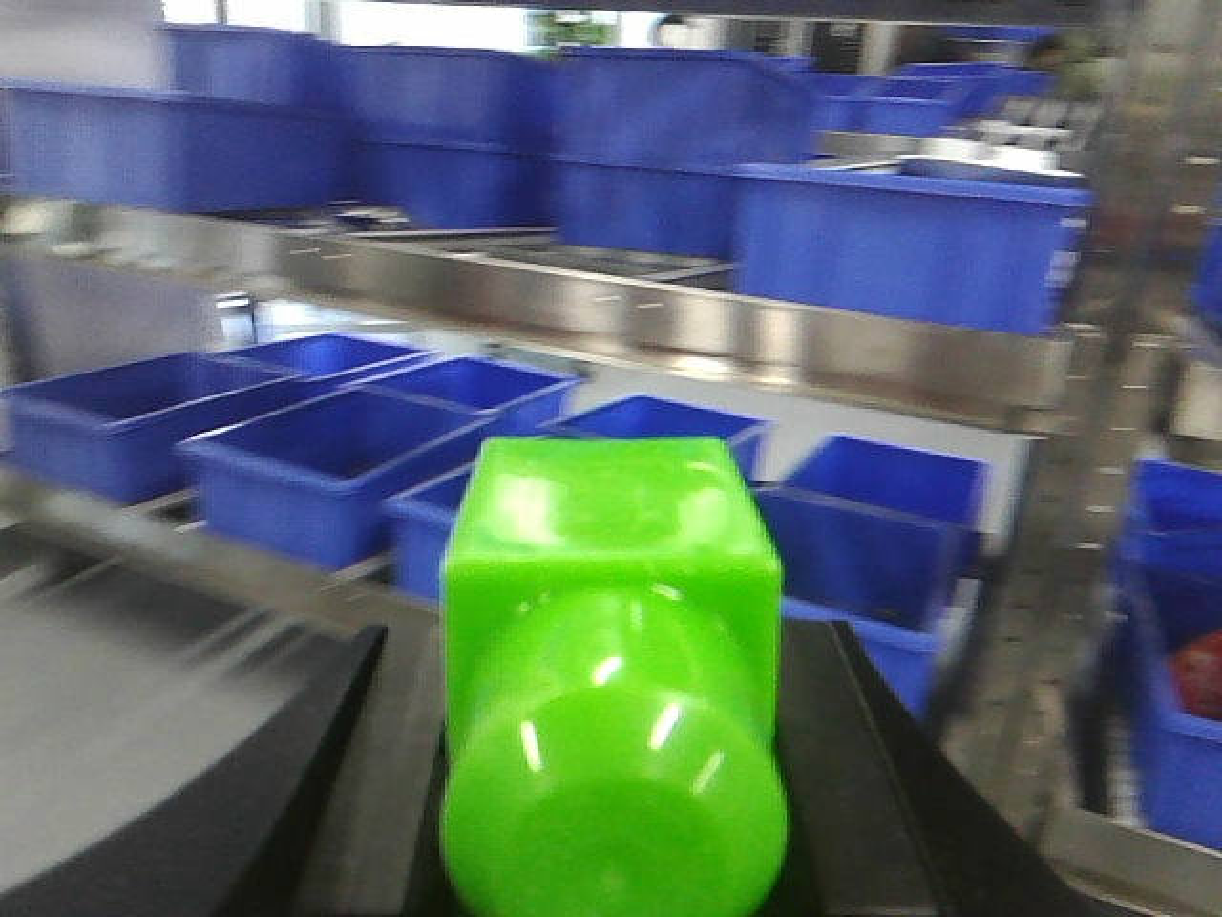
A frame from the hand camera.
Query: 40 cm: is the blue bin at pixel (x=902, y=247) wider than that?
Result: no
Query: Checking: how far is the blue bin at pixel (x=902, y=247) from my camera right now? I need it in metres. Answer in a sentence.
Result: The blue bin at pixel (x=902, y=247) has a depth from the camera of 1.007 m.
